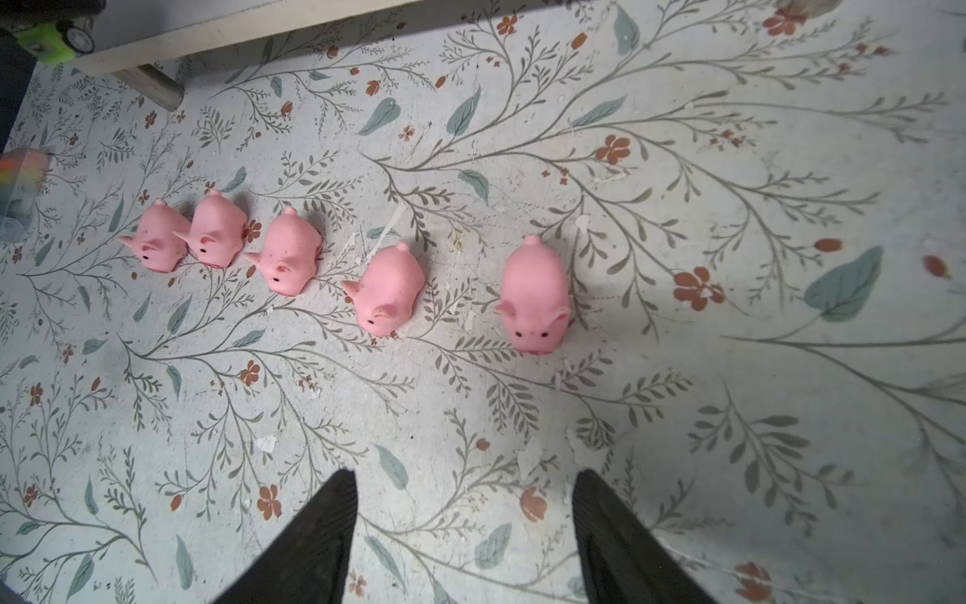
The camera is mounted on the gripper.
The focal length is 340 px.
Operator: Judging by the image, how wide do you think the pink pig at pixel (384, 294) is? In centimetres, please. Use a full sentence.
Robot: Measured across, the pink pig at pixel (384, 294) comes to 4 centimeters.
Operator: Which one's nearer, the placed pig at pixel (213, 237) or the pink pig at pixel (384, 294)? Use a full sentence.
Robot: In the depth comparison of the placed pig at pixel (213, 237) and the pink pig at pixel (384, 294), the closer one is the pink pig.
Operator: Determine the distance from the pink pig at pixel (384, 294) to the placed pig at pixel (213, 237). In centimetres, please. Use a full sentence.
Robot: A straight line from the pink pig at pixel (384, 294) to the placed pig at pixel (213, 237) would be 14 centimeters long.
